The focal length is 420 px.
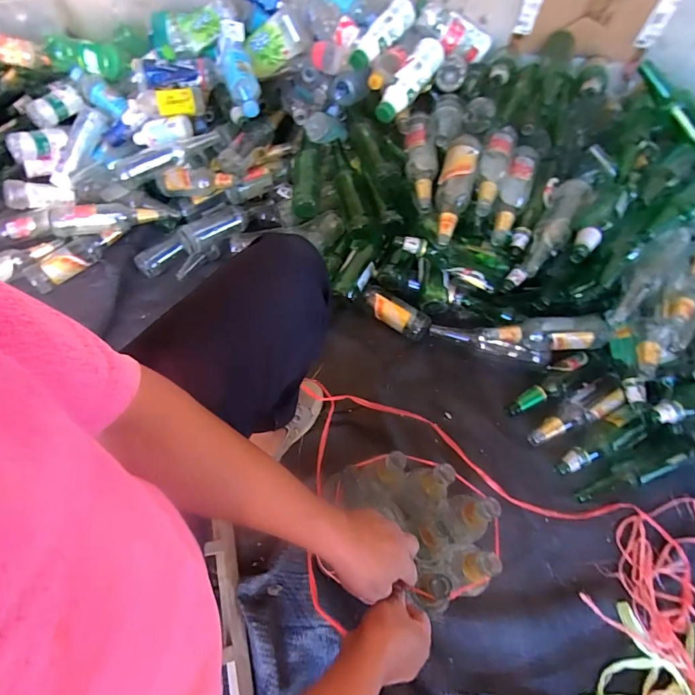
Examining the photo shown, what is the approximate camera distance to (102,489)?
0.27m

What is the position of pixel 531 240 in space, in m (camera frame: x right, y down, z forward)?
(0.390, -0.231, 0.909)

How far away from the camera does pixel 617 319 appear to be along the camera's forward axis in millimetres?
838

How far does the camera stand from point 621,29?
0.98 m

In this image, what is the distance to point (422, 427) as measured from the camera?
88.7 cm

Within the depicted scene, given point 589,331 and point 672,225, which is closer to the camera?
point 672,225

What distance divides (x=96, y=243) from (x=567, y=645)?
4.170 ft

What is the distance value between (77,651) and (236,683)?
547 mm

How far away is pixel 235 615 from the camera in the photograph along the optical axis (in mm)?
696

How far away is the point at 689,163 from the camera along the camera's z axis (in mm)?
896

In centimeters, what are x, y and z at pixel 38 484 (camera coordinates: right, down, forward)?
(-16.2, 7.1, 21.3)

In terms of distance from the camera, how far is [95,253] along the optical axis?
1.01 m

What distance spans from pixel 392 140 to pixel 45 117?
883 millimetres

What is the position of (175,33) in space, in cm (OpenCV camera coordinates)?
(-41.5, -75.6, 96.2)

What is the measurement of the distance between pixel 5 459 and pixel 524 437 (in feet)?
2.85

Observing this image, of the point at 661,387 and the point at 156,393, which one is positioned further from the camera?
the point at 661,387

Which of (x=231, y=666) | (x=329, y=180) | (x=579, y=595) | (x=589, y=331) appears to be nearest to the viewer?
(x=231, y=666)

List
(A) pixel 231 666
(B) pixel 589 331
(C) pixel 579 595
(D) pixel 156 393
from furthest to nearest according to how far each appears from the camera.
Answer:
(B) pixel 589 331
(C) pixel 579 595
(A) pixel 231 666
(D) pixel 156 393

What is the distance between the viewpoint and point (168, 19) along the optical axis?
967 millimetres

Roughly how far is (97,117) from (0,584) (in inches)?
46.51

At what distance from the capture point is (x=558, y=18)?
3.165 feet

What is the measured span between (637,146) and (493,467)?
29.63 inches

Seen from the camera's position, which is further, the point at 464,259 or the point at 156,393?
the point at 464,259
